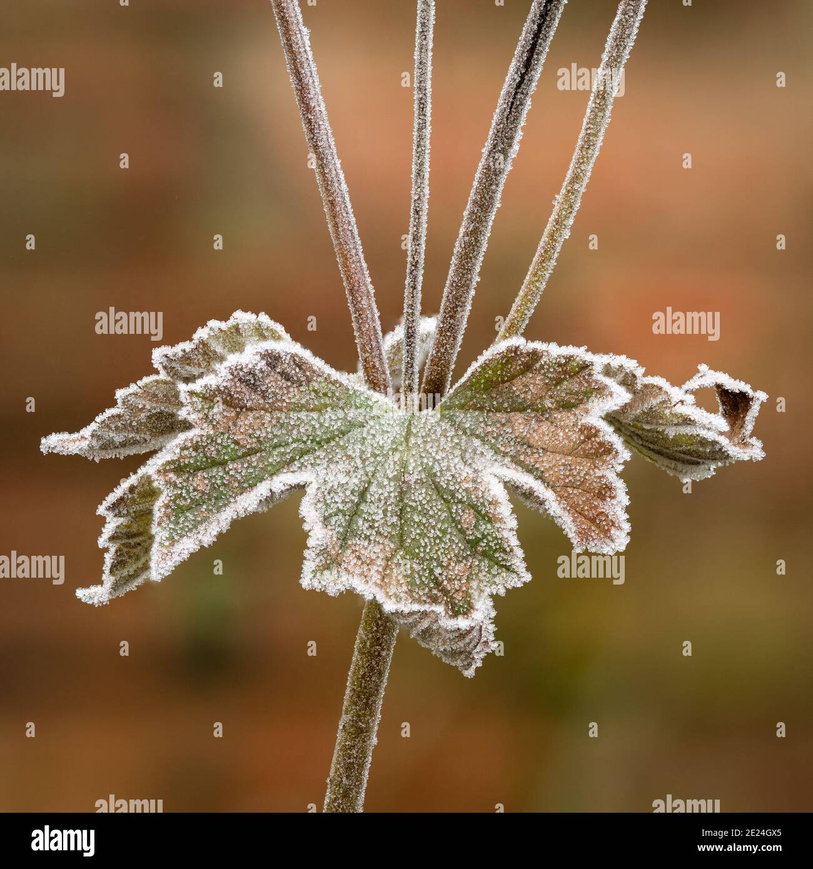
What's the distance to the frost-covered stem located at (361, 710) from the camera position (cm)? 14 centimeters
